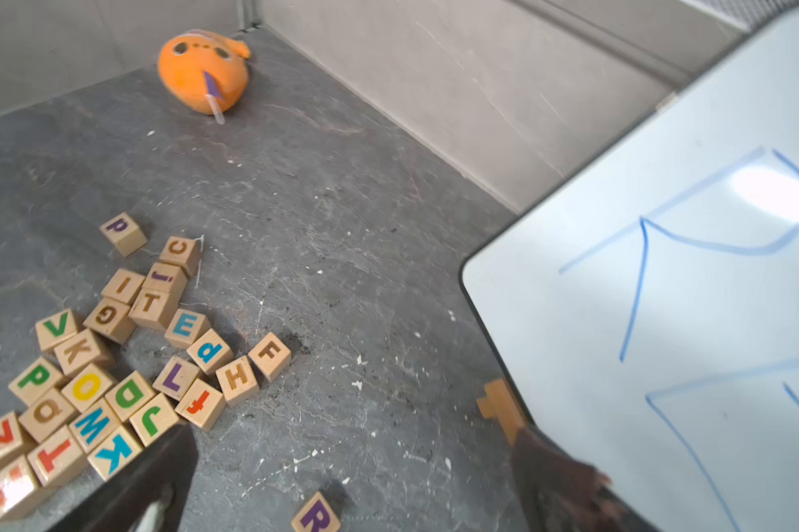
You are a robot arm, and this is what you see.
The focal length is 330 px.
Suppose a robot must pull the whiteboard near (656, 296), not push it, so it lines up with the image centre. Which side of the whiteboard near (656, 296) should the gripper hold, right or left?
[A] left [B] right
A
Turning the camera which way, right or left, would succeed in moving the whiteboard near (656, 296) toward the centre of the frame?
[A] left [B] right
B
